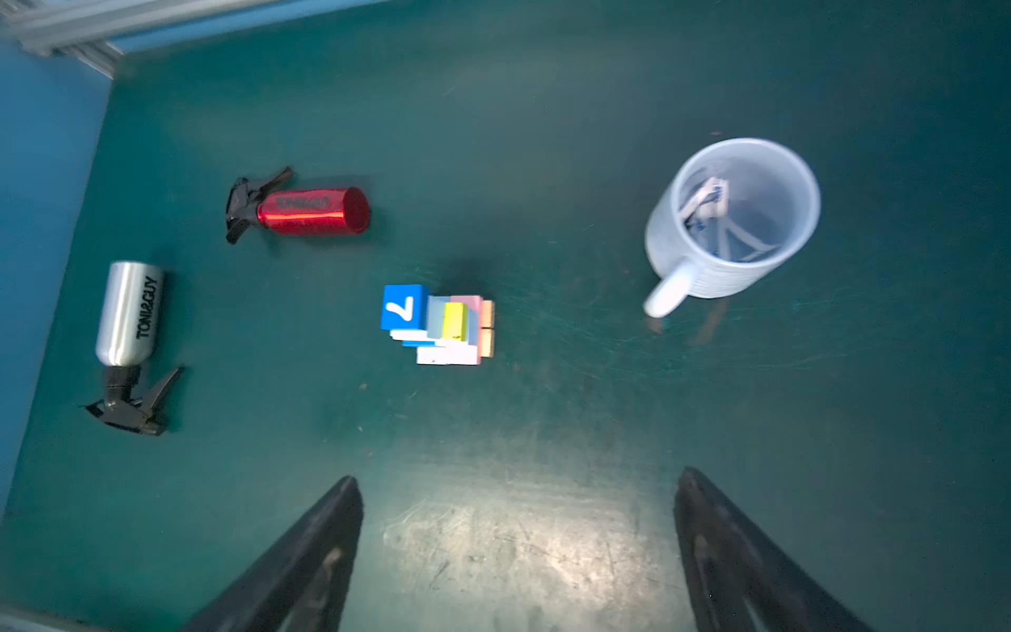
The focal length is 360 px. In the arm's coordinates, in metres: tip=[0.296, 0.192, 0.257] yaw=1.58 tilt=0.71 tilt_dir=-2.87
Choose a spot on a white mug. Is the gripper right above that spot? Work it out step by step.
White mug: at (733, 219)
Going straight down, the gripper lands at: (563, 407)
Error right in the picture ≈ 0.157 m
Error up in the picture ≈ 0.153 m
Picture right, in the arm's axes = (cos(yaw), sin(yaw)) = (cos(1.58), sin(1.58)) = (-0.009, 1.000)
Picture up, in the arm's axes = (-sin(yaw), cos(yaw)) = (-1.000, -0.009)
Move = error right × picture right + error up × picture up = 0.157 × (-0.009, 1.000) + 0.153 × (-1.000, -0.009) = (-0.154, 0.156) m
Goal = tip + move = (0.296, 0.192) + (-0.154, 0.156) = (0.142, 0.348) m
Length of the move = √((-0.154)² + 0.156²) = 0.219 m
Lined up (within 0.02 m)? 0.219 ≥ 0.02, so no
